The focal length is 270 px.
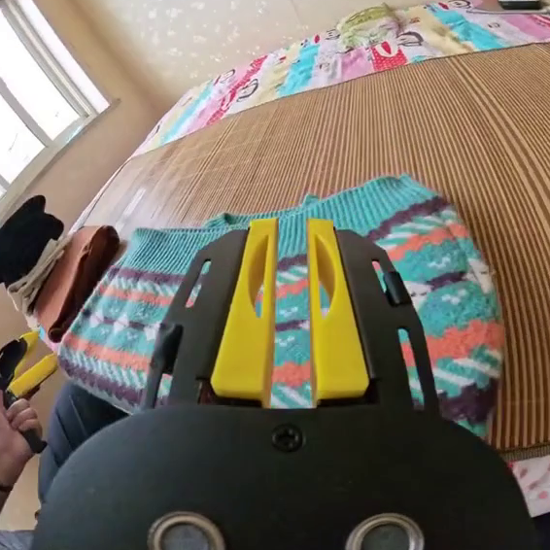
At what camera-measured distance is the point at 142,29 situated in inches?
53.59

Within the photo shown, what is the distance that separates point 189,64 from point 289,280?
2079 mm

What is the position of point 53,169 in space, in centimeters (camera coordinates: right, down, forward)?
(-157.5, -66.5, 145.0)

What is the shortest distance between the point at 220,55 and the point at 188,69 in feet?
1.008

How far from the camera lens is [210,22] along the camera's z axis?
1290 millimetres

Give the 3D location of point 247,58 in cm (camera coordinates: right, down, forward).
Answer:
(-21.0, -147.7, 148.9)

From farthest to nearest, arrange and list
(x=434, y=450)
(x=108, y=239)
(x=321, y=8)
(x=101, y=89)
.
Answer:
(x=101, y=89) → (x=321, y=8) → (x=108, y=239) → (x=434, y=450)

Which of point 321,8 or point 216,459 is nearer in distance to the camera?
point 216,459

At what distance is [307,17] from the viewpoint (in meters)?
1.168

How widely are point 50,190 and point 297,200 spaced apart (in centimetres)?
189.5

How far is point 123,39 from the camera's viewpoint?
4.702 ft

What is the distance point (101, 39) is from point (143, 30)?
46.0cm

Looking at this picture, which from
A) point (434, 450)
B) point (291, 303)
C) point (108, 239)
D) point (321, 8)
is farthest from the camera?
point (321, 8)

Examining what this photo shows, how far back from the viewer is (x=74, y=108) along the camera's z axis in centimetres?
154.5

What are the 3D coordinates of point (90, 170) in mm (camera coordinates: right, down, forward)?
(-1374, -712, 1642)

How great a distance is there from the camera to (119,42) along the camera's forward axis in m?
1.457

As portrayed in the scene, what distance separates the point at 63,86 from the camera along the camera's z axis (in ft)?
4.593

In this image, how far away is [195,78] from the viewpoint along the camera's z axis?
168.7 cm

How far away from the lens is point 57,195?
1.489 metres

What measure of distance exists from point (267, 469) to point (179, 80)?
2411 millimetres

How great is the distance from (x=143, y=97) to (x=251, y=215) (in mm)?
2193

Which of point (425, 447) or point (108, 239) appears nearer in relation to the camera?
point (425, 447)

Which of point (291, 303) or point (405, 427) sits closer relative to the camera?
point (405, 427)
